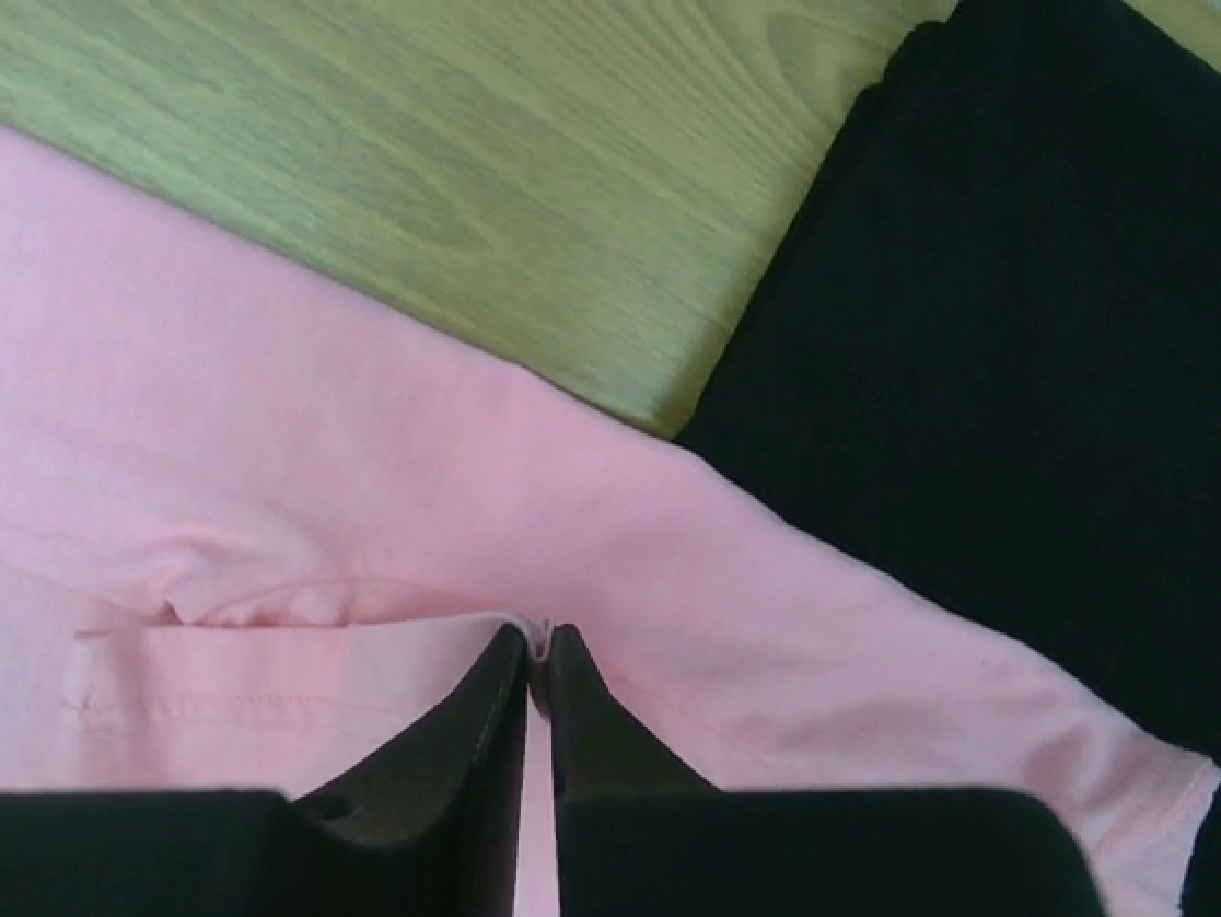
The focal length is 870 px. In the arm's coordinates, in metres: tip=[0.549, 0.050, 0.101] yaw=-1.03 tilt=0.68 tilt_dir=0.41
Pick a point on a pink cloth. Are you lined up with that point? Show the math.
Pink cloth: pixel (191, 436)
Spot straight below the gripper: (524, 572)
Offset right in the image ≈ -0.077 m
Offset up in the image ≈ 0.031 m
Image right, in the arm's axes = (cos(yaw), sin(yaw)) = (cos(-1.03), sin(-1.03)) = (0.515, -0.857)
Image up, in the arm's axes = (-sin(yaw), cos(yaw)) = (0.857, 0.515)
Move = offset right * image right + offset up * image up = -0.077 * (0.515, -0.857) + 0.031 * (0.857, 0.515) = (-0.013, 0.082) m
Target = tip + move = (0.549, 0.050) + (-0.013, 0.082) = (0.536, 0.132) m
Distance to move = sqrt((-0.013)^2 + 0.082^2) = 0.083 m
Lined up (within 0.02 m)? 0.083 >= 0.02, so no
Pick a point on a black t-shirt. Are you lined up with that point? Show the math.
Black t-shirt: pixel (1025, 329)
Spot straight below the gripper: (524, 572)
Offset right in the image ≈ 0.111 m
Offset up in the image ≈ 0.053 m
Image right, in the arm's axes = (cos(yaw), sin(yaw)) = (cos(-1.03), sin(-1.03)) = (0.515, -0.857)
Image up, in the arm's axes = (-sin(yaw), cos(yaw)) = (0.857, 0.515)
Move = offset right * image right + offset up * image up = 0.111 * (0.515, -0.857) + 0.053 * (0.857, 0.515) = (0.103, -0.068) m
Target = tip + move = (0.549, 0.050) + (0.103, -0.068) = (0.652, -0.018) m
Distance to move = sqrt(0.103^2 + (-0.068)^2) = 0.123 m
Lined up (within 0.02 m)? 0.123 >= 0.02, so no
